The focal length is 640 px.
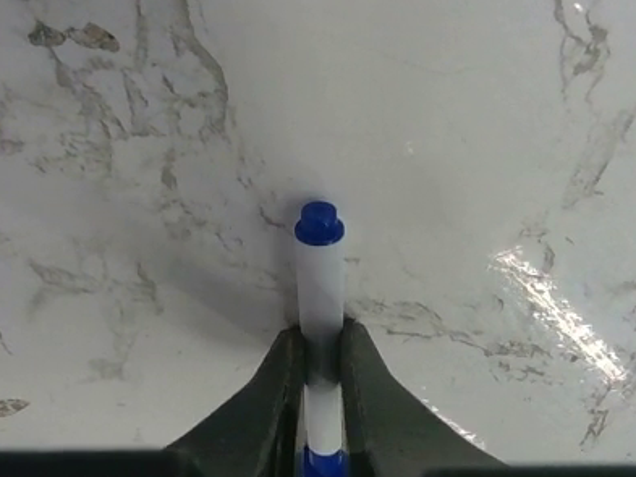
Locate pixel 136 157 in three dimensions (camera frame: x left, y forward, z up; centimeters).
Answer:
(3.4, 12.1, 1.5)

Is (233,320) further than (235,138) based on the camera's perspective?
Yes

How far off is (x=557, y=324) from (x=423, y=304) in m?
0.034

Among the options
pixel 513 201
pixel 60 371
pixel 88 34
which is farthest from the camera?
pixel 60 371

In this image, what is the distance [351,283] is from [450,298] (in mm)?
23

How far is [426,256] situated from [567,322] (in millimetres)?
42

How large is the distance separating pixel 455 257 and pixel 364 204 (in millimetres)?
25

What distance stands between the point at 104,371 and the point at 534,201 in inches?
4.24

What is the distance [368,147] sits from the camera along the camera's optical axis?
0.121m

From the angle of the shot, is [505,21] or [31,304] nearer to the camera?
[505,21]

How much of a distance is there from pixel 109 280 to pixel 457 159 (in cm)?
7.8

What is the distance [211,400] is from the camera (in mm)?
162

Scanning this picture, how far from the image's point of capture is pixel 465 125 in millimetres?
119

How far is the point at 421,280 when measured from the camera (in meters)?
0.141

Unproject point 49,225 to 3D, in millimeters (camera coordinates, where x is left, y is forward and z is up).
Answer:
(54, 129, 3)

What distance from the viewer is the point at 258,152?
121mm

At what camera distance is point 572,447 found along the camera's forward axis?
0.180m

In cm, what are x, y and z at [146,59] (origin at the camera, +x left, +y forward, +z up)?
(2.9, 11.0, 3.1)

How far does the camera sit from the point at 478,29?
0.355 feet

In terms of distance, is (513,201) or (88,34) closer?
(88,34)

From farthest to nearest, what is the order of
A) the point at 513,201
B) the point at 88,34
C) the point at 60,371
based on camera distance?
the point at 60,371 > the point at 513,201 > the point at 88,34

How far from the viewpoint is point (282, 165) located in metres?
0.123

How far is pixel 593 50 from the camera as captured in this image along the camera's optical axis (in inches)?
4.36
